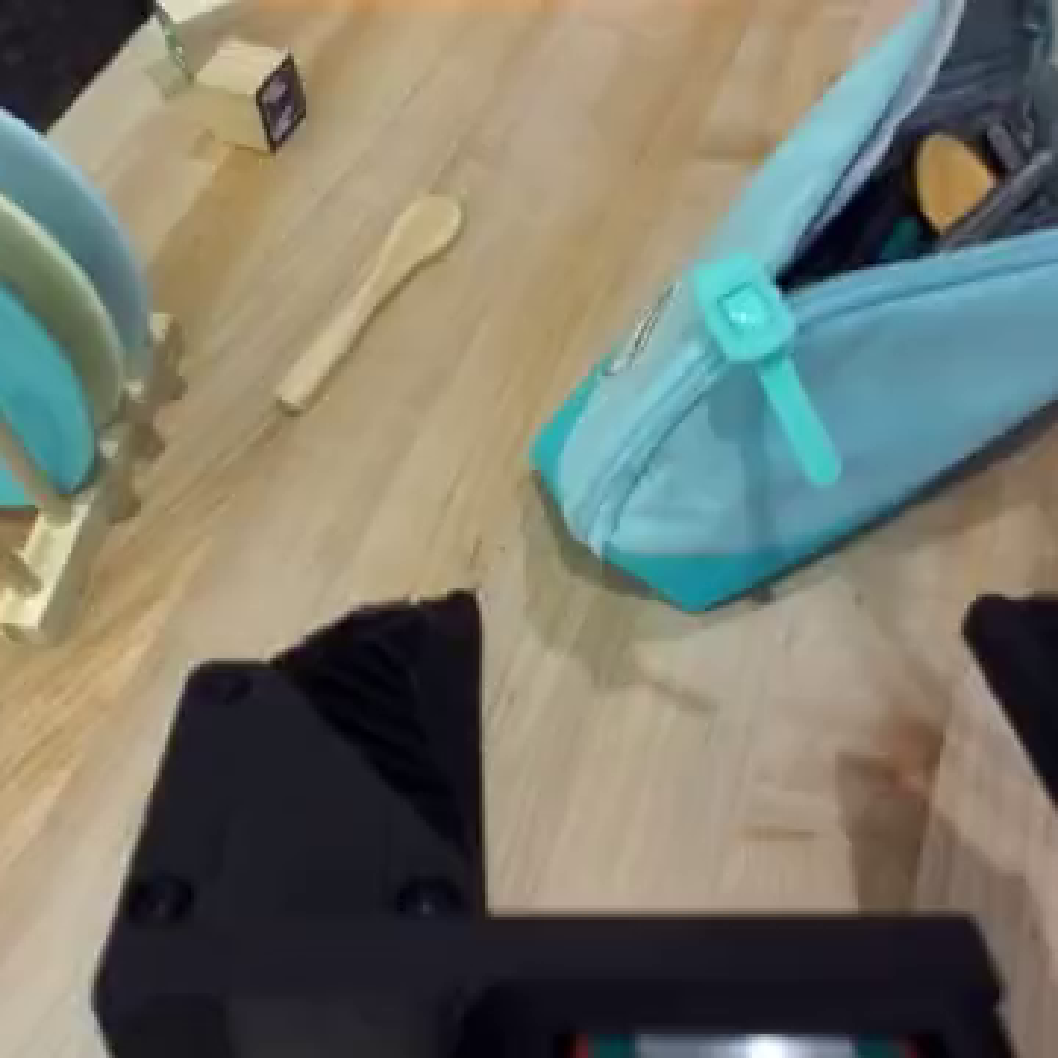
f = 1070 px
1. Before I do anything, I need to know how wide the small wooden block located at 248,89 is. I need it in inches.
roughly 1.6 inches
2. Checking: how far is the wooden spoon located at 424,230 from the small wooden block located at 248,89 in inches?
roughly 3.7 inches
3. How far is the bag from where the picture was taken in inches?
roughly 10.0 inches
